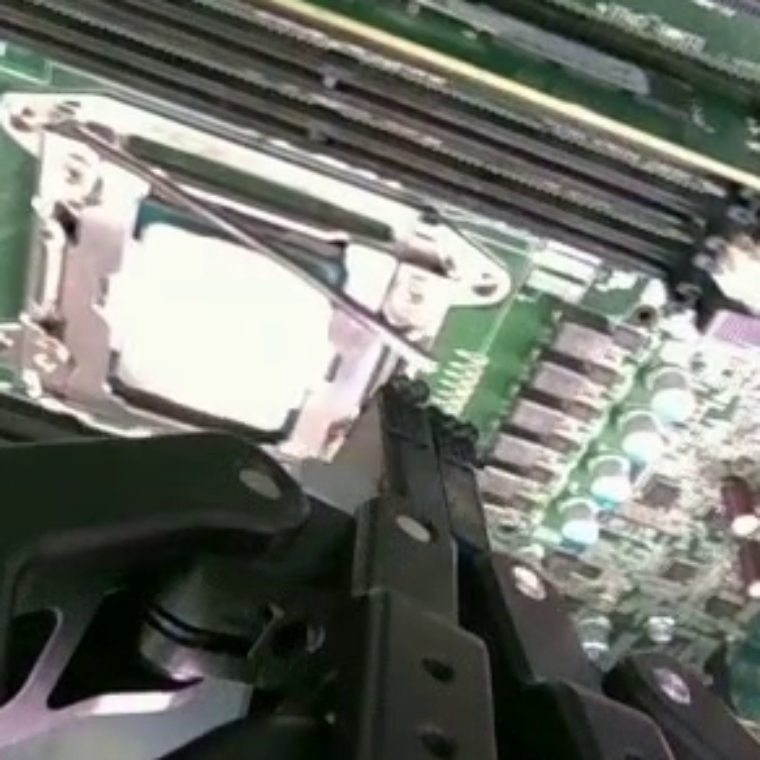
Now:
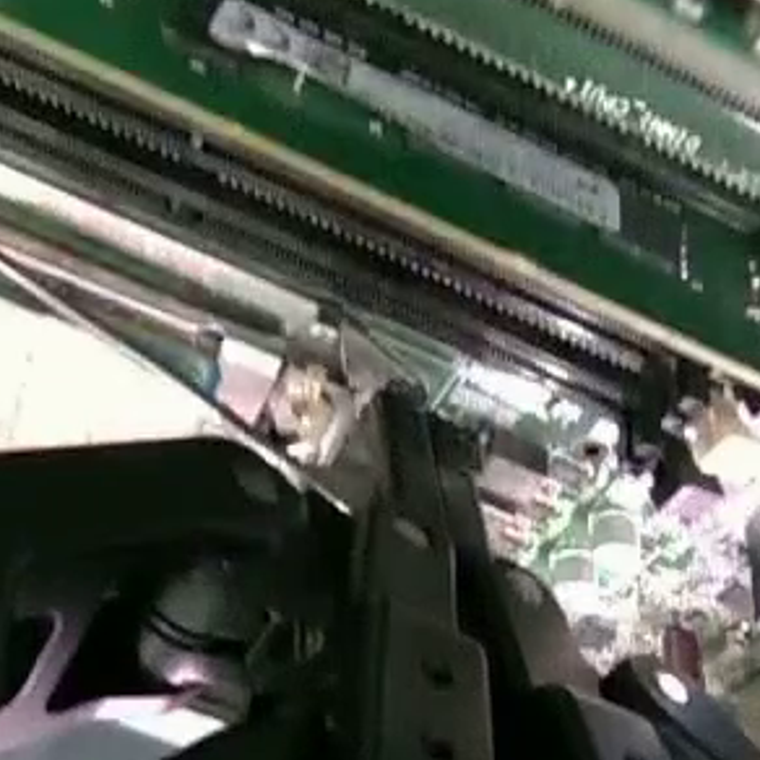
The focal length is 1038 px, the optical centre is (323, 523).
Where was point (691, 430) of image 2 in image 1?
[719, 264]
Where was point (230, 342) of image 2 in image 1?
[353, 247]
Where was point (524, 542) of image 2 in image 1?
[596, 408]
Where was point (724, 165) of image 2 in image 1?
[724, 57]
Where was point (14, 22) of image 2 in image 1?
out of view
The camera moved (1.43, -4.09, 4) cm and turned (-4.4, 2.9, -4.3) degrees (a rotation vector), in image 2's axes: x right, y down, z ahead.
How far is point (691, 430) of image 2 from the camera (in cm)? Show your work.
Match in image 1: (719, 264)
Lens distortion: small
Without the rotation = (719, 264) rotated by (4.4, -2.9, 4.3) degrees = (689, 212)
Parallax in y = 212 - 430 = -218 px
Pixels from centre = 212 - 523 = -311 px
Depth = (focal length * move down - pixels from centre * move ahead) / parallax = (1038 * (-4.09) - (-311) * 4) / (-218) = (-4245.42 - (-1244)) / (-218) = -3001.42 / (-218) = 13.8 cm
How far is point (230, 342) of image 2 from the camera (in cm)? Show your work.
Match in image 1: (353, 247)
Lens distortion: small
Without the rotation = (353, 247) rotated by (4.4, -2.9, 4.3) degrees = (325, 161)
Parallax in y = 161 - 342 = -181 px
Pixels from centre = 161 - 523 = -362 px
Depth = (focal length * move down - pixels from centre * move ahead) / parallax = (1038 * (-4.09) - (-362) * 4) / (-181) = (-4245.42 - (-1448)) / (-181) = -2797.42 / (-181) = 15.5 cm
